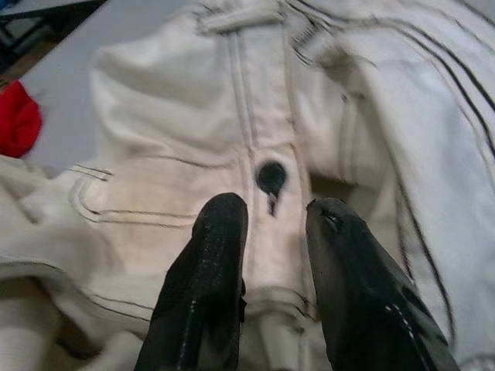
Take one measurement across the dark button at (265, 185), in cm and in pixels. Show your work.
Real size ≈ 1.3 cm
Edges: (256, 182), (282, 191)
Apparent size = sqrt((282 - 256)^2 + (191 - 182)^2) = 28 px
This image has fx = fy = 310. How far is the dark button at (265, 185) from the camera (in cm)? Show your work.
Depth = focal length * real size / apparent size = 310 * 1.3 / 28 = 14.4 cm
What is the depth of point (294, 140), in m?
0.146
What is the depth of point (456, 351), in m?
0.080
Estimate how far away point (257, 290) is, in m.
0.105
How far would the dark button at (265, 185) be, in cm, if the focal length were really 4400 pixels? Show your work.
Depth = focal length * real size / apparent size = 4400 * 1.3 / 28 = 204.3 cm
